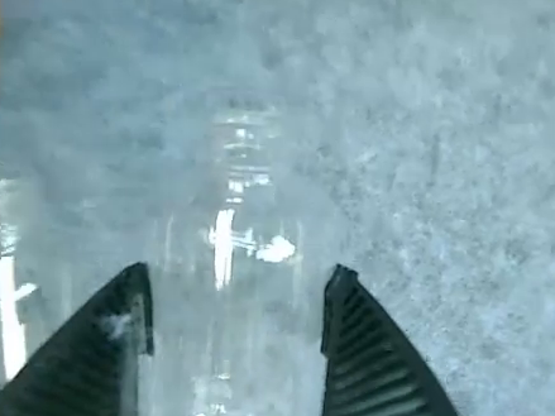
> Tell me the distance from the viewpoint to the grey table at (446, 66). Report lengths in millimeters. Answer in JSON.
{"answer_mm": 159}
> Estimate the depth separation of the surface at (280, 273) relative to the surface at (403, 1). Report lengths in millimeters. Answer in JSON.
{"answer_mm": 23}
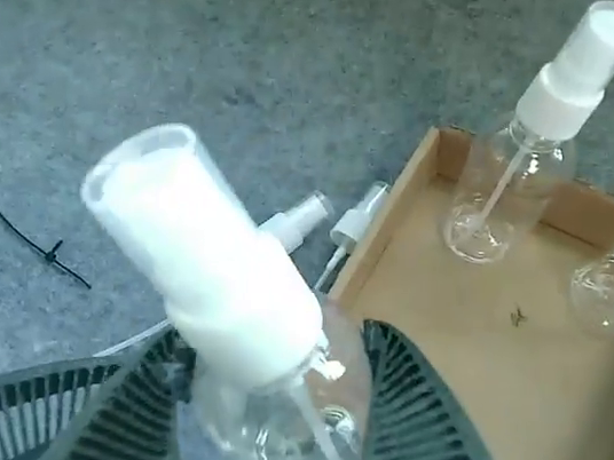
> Tell me the distance from the viewpoint to the cardboard box at (459, 342). Report lengths in millimeters. Answer in JSON.
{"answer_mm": 264}
> Estimate the depth separation of the surface at (277, 112) relative to the surface at (408, 247). Report lengths in millimeters. Answer in JSON.
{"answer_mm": 47}
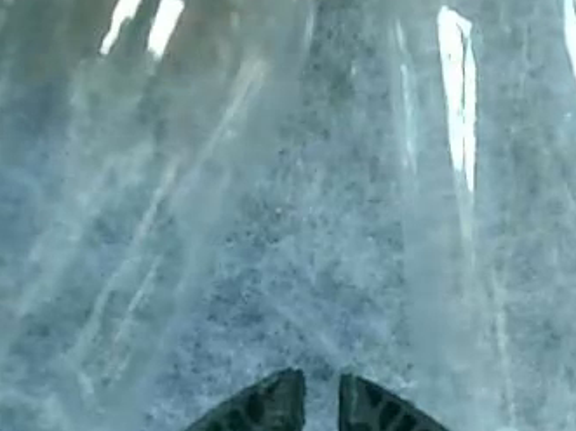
> Tell me the distance from the viewpoint to the surface at (221, 237). Report lengths in millimeters. Answer in JSON.
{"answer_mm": 139}
